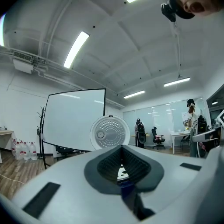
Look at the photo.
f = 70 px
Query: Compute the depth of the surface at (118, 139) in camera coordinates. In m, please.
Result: 0.43
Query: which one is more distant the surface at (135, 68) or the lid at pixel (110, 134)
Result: surface at (135, 68)
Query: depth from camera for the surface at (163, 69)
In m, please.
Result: 2.34
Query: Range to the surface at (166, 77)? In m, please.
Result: 2.53
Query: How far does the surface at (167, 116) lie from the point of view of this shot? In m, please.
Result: 2.80
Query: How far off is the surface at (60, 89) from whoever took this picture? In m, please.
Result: 2.44
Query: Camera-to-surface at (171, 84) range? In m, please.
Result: 2.00
